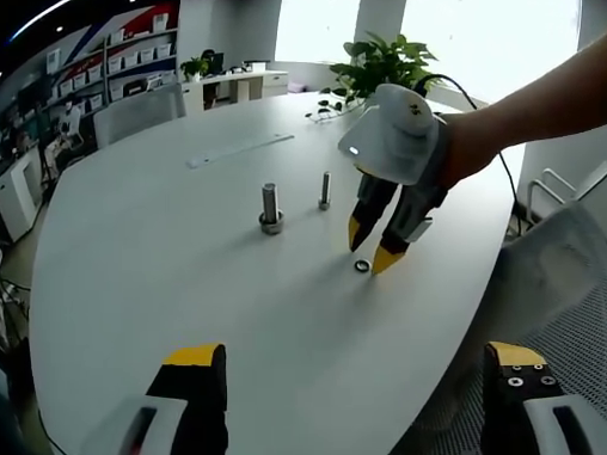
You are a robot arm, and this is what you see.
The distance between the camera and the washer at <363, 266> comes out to thirty centimetres.
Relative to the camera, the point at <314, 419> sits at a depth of sixteen centimetres.
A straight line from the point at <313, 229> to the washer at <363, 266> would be nine centimetres long.
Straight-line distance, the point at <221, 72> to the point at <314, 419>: three hundred ninety-four centimetres.
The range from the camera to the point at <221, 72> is three hundred three centimetres.
